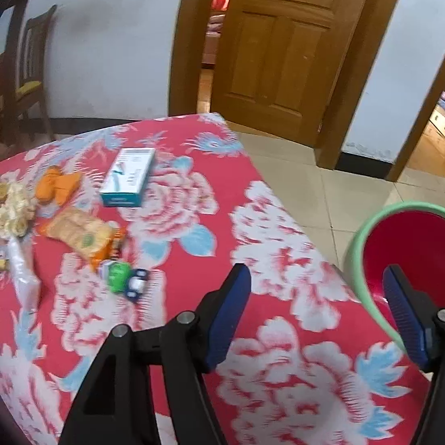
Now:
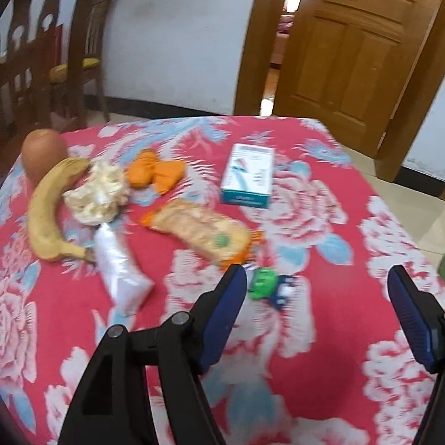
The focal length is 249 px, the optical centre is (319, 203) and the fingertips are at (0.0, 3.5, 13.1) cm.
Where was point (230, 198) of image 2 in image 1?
[108, 201]
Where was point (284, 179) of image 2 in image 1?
[163, 176]
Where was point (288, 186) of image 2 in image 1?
[165, 183]
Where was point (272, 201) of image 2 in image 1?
[146, 198]
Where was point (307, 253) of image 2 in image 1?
[168, 246]
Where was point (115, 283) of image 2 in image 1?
[17, 285]
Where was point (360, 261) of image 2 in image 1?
[224, 250]
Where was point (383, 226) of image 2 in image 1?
[260, 212]
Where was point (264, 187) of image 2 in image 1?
[134, 186]
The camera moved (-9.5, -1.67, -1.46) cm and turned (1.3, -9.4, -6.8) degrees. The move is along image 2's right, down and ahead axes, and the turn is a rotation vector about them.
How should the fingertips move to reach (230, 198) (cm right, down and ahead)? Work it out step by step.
Same point in image 1: (108, 201)
Lens distortion: too large to triangulate
Estimated depth: about 23.5 cm
Right of the camera: about -8.9 cm
Down from the camera: about -0.4 cm
Offset = (right, down, depth) - fingertips = (-8.9, -0.4, 23.5) - (0.0, 3.5, 13.1) = (-8.9, -3.9, 10.4) cm
Between the fingers? no
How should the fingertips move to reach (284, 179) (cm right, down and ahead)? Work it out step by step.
Same point in image 1: (163, 176)
Lens distortion: too large to triangulate
Estimated depth: about 29.4 cm
Right of the camera = (x - centre x) * depth / focal length = (284 - 319) * 29.4 / 249 = -4.1 cm
Down from the camera = (y - centre y) * depth / focal length = (179 - 203) * 29.4 / 249 = -2.8 cm
Offset = (right, down, depth) - fingertips = (-4.1, -2.8, 29.4) - (0.0, 3.5, 13.1) = (-4.1, -6.3, 16.3) cm
Between the fingers? no
